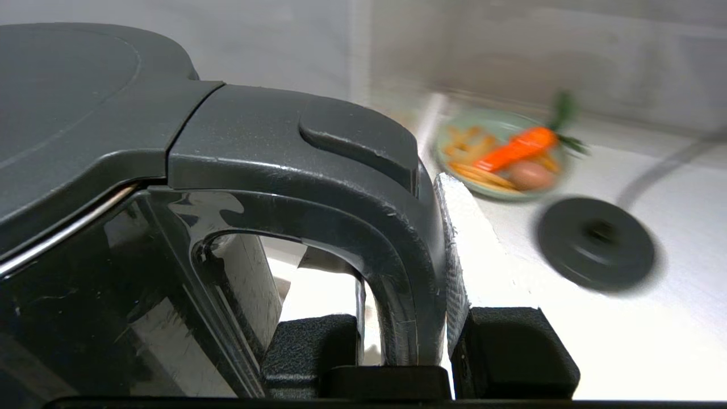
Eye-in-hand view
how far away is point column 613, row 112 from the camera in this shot about 54.9 centimetres
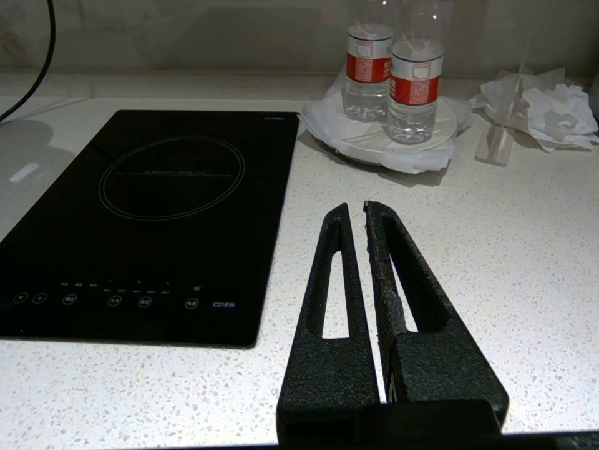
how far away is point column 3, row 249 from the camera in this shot about 47.1 centimetres
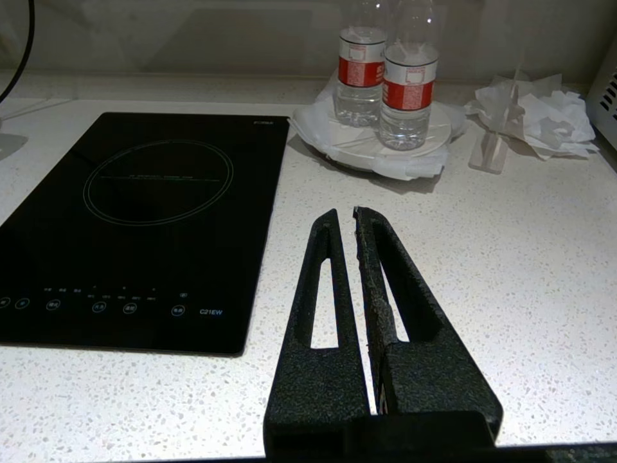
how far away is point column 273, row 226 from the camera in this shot about 48.6 centimetres
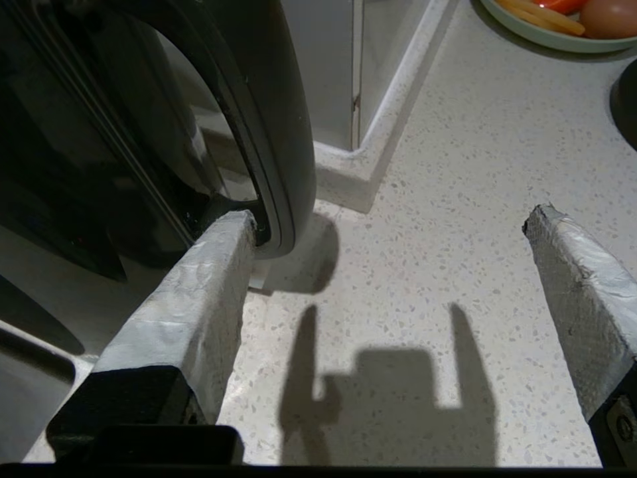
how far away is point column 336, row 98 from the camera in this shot about 25.1 centimetres
